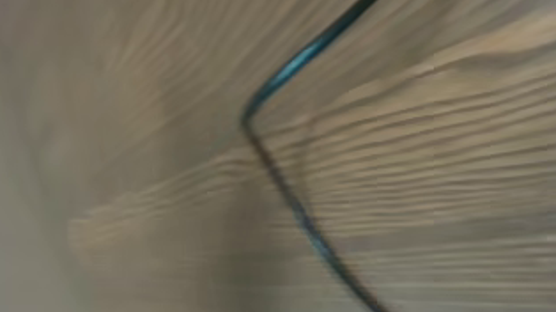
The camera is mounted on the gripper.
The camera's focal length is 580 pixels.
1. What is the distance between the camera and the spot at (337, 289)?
339 millimetres
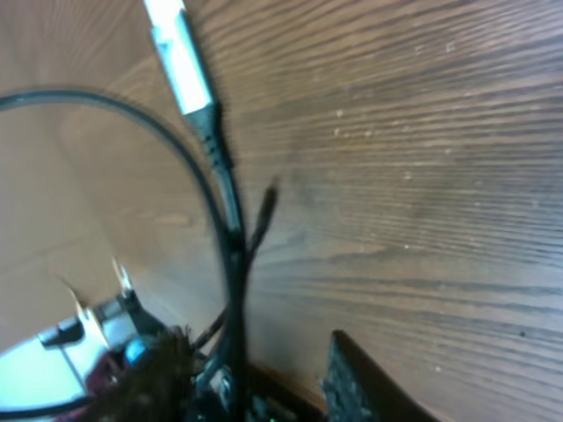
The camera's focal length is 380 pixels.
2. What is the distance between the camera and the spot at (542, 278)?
164 millimetres
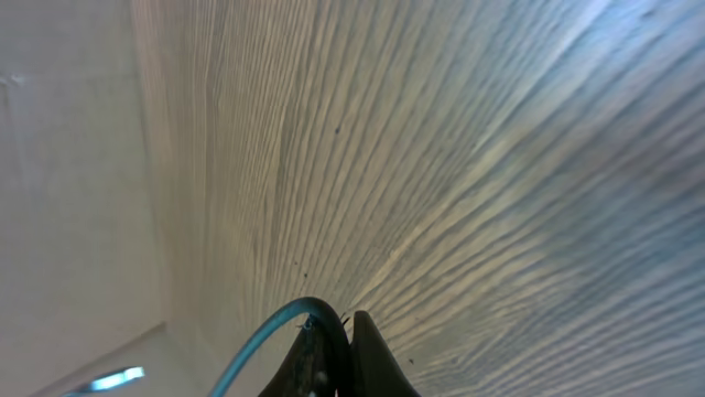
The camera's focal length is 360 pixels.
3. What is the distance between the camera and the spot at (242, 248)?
394 millimetres
